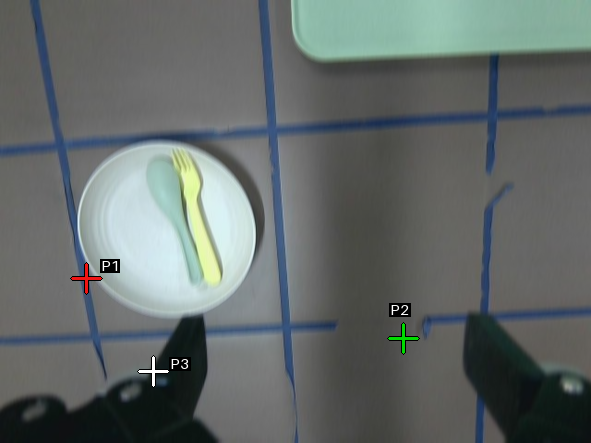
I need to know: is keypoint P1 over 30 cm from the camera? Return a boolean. true
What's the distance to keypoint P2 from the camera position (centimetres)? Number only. 52.8
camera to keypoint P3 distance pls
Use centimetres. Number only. 11.1
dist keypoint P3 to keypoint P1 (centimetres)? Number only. 47.2
